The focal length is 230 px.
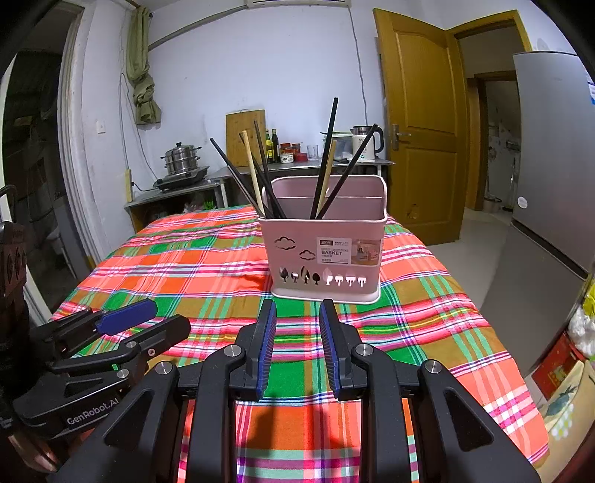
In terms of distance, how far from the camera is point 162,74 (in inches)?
48.22

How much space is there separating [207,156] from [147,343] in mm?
1816

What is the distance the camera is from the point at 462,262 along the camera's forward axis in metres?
1.473

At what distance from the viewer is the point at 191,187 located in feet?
4.171

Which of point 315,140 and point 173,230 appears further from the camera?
point 315,140

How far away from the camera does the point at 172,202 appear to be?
4.749 feet

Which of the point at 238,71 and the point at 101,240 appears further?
the point at 238,71

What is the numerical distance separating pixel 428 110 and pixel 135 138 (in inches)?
85.40

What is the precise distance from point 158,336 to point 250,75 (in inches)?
74.26

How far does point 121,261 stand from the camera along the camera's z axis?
42.9 cm

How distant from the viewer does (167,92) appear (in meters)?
1.320

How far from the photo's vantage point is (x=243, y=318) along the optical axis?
267mm

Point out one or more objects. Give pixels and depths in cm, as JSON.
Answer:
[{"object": "pink utensil basket", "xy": [327, 256], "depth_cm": 25.7}, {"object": "metal counter", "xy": [298, 165], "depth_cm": 135.0}, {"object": "steamer pot", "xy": [180, 160], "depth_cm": 132.2}, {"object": "plaid tablecloth", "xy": [193, 268], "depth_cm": 38.2}]

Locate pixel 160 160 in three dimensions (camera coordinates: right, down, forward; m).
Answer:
(-1.114, -0.735, 1.557)

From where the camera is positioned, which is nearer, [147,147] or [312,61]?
[312,61]

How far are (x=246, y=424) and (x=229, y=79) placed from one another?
6.425ft

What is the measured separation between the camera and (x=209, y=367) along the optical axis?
67 millimetres

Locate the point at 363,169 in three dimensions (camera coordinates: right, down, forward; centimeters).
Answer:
(50.3, -59.5, 157.5)
